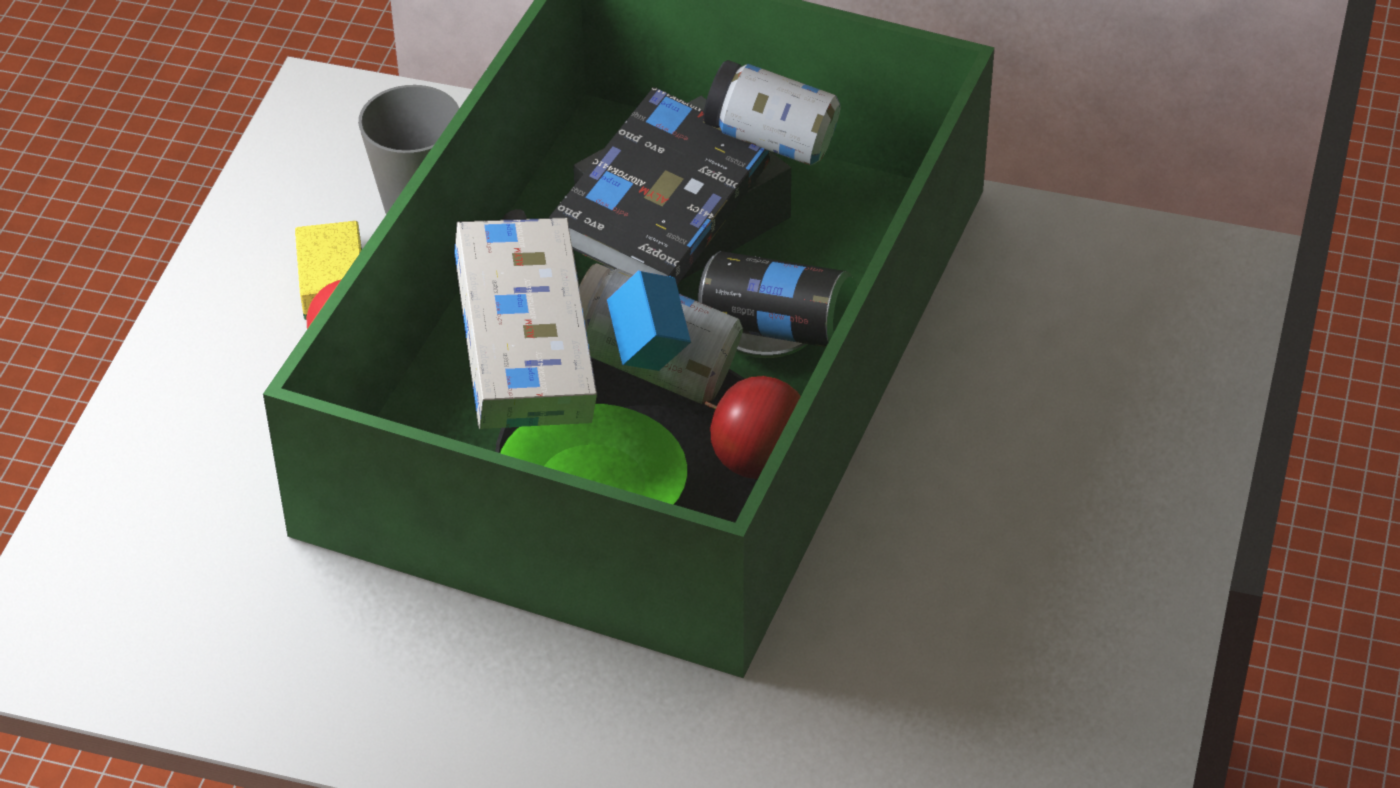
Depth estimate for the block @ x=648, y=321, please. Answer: 2.34 m.
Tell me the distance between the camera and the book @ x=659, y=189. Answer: 2.54 m.
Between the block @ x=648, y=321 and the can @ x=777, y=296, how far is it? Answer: 0.17 m.
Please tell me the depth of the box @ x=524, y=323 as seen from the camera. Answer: 2.35 m.
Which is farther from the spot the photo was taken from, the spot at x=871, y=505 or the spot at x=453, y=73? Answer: The spot at x=453, y=73.
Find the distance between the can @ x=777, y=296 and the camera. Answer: 2.47 m.
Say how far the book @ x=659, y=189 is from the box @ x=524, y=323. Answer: 0.25 m.
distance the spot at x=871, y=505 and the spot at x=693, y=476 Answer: 0.15 m.
